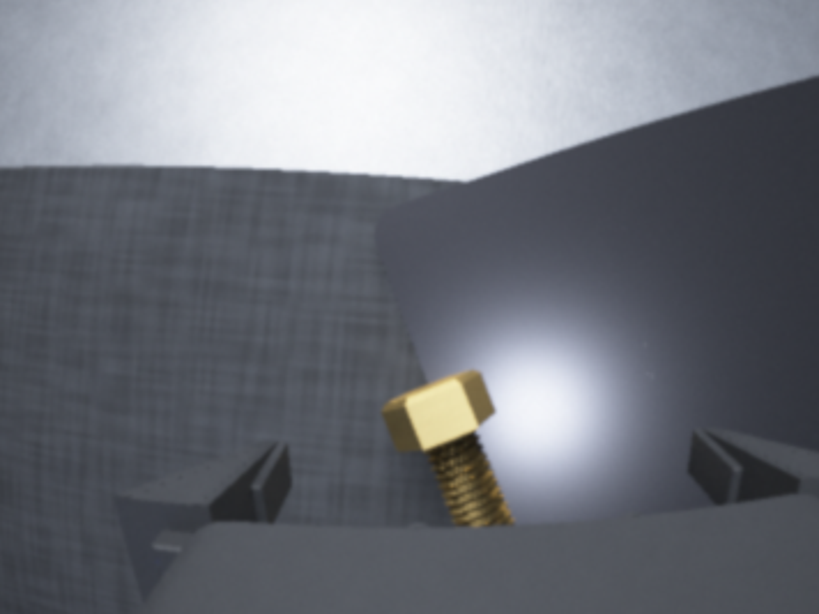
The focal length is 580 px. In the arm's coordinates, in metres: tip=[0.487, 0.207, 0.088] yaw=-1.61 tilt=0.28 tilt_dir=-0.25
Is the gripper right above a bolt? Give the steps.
Bolt: at (456, 456)
Spot straight below the gripper: (466, 429)
Gap right in the image ≈ -0.006 m
Gap up in the image ≈ -0.006 m
Image right, in the arm's axes = (cos(yaw), sin(yaw)) = (cos(-1.61), sin(-1.61)) = (-0.039, -0.999)
Image up, in the arm's axes = (-sin(yaw), cos(yaw)) = (0.999, -0.039)
Move = gap right × image right + gap up × image up = -0.006 × (-0.039, -0.999) + (-0.006) × (0.999, -0.039) = (-0.006, 0.006) m
New position = tip + move = (0.487, 0.207) + (-0.006, 0.006) = (0.481, 0.213) m
Distance to move = √((-0.006)² + 0.006²) = 0.008 m
Lined up (within 0.02 m)? 0.008 < 0.02, so yes
